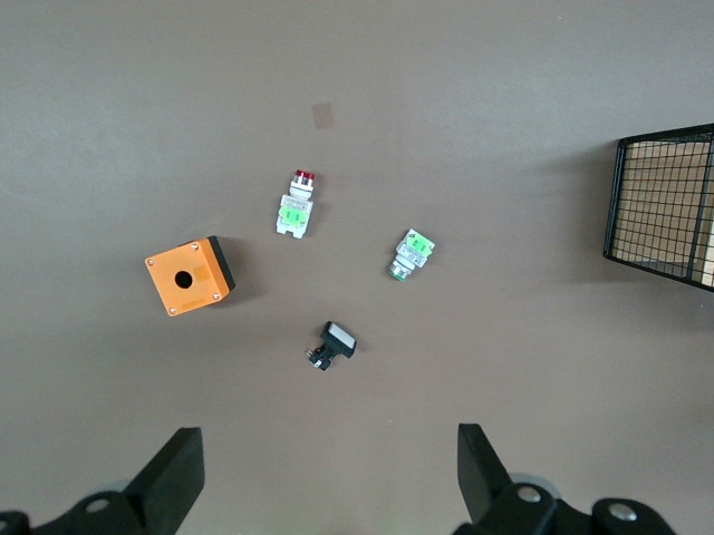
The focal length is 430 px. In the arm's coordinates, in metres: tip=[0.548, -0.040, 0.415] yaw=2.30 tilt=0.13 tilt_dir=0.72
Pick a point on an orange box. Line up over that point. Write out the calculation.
Orange box: at (192, 275)
Where the gripper would land: (352, 249)
Gap right in the image ≈ -0.193 m
Gap up in the image ≈ -0.018 m
Image right, in the arm's axes = (cos(yaw), sin(yaw)) = (cos(2.30), sin(2.30)) = (-0.666, 0.746)
Image up, in the arm's axes = (-sin(yaw), cos(yaw)) = (-0.746, -0.666)
Move = gap right * image right + gap up * image up = -0.193 * (-0.666, 0.746) + (-0.018) * (-0.746, -0.666) = (0.142, -0.132) m
Target = tip + move = (0.548, -0.040) + (0.142, -0.132) = (0.690, -0.172) m
Distance to move = sqrt(0.142^2 + (-0.132)^2) = 0.194 m
Lined up to begin with (within 0.02 m)? 0.194 >= 0.02, so no
